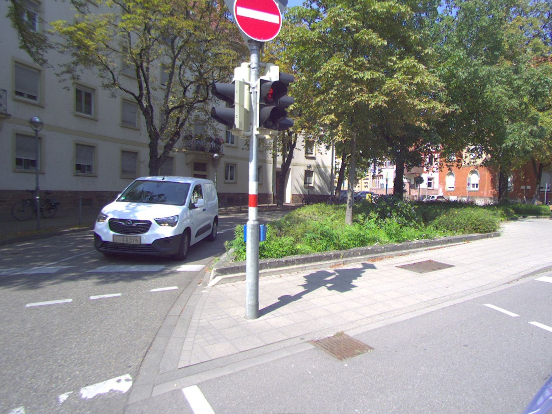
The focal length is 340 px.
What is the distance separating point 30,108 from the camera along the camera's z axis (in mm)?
16015

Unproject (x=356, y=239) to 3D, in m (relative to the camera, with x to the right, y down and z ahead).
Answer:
(1.91, 0.75, 8.05)

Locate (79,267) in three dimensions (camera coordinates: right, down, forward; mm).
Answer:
(-3562, 1063, 6389)

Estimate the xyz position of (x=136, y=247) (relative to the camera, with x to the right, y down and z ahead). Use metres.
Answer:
(-2.71, 0.76, 6.78)

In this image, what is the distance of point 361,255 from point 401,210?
435 centimetres

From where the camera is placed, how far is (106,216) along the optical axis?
701 cm

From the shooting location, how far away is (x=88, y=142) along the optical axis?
19.0 m

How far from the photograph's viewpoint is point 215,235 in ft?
33.9

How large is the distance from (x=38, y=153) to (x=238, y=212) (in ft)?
35.4

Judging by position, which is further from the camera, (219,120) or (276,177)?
(276,177)

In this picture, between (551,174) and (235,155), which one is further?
(551,174)

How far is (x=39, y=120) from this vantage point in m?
13.4

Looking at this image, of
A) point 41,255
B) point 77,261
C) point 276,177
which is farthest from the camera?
point 276,177

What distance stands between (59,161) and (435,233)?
17.5 metres

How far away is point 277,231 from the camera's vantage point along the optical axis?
8643 millimetres

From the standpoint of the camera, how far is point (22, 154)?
15.9m

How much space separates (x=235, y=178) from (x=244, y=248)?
23.6 metres

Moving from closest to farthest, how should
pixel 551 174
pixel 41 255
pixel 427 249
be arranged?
pixel 41 255 < pixel 427 249 < pixel 551 174

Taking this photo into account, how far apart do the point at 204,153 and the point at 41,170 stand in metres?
11.3

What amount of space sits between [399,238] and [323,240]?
2515 millimetres

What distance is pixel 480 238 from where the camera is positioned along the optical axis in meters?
10.3

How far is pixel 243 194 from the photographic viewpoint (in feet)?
99.5
